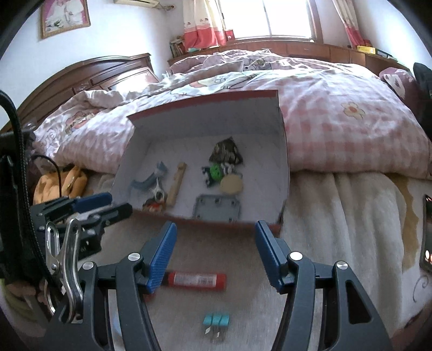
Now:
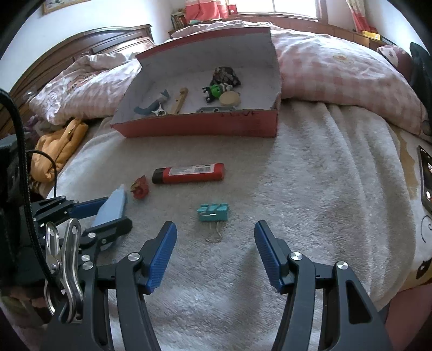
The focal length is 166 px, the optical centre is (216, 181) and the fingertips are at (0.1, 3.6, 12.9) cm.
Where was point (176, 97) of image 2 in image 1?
[174, 173]
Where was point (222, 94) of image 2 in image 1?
[223, 179]
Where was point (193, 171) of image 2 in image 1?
[197, 283]
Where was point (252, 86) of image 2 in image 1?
[256, 162]
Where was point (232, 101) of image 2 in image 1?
[234, 190]
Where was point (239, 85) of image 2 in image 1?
[242, 163]
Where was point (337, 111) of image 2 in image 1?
[346, 186]
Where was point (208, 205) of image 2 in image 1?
[212, 316]
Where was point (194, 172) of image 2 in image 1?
[197, 284]
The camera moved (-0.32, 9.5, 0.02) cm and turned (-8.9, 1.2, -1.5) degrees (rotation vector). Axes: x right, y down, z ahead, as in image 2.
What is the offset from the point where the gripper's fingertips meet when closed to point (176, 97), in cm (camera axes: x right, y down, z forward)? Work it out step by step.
Same point in image 1: (174, 173)
Lens distortion: too large to triangulate
Depth by eye ≈ 27.7 cm
Right of the camera ≈ -7.5 cm
Down from the camera ≈ -15.7 cm
From the fingertips = (right, down, depth) - fingertips = (-7.5, -15.7, 27.7) - (0.1, 3.6, 12.9) = (-7.6, -19.3, 14.8) cm
Would closing now pinch that exact spot? no
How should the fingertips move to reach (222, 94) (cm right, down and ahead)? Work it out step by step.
Same point in image 1: (223, 179)
Lens distortion: too large to triangulate
Depth by eye ≈ 23.3 cm
Right of the camera ≈ 1.1 cm
Down from the camera ≈ -13.5 cm
From the fingertips = (right, down, depth) - fingertips = (1.1, -13.5, 23.3) - (0.1, 3.6, 12.9) = (1.0, -17.1, 10.4) cm
Would closing now pinch that exact spot? no
